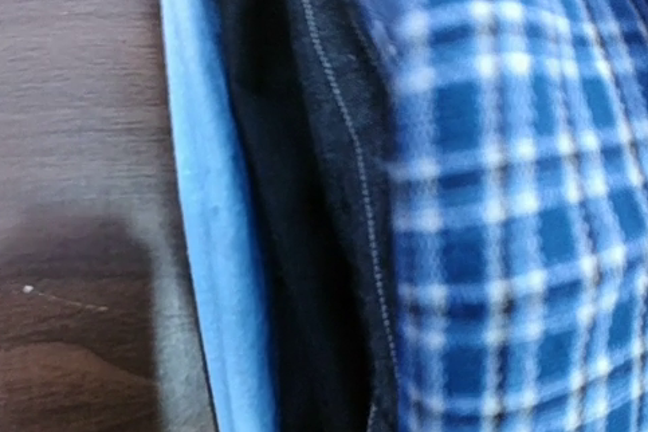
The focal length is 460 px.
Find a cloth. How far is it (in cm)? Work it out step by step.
Position in the image: (208, 158)
Endpoints: (190, 268), (259, 256)
Span in the image = √((259 - 190)² + (268 - 256)²) = 70 px
Actual span ≈ 1.5 cm
Distance from the camera = focal length × actual span / span in the image = 460 × 1.5 / 70 = 9.9 cm
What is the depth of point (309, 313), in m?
0.074
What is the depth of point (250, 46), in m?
0.079
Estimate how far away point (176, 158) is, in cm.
9.7
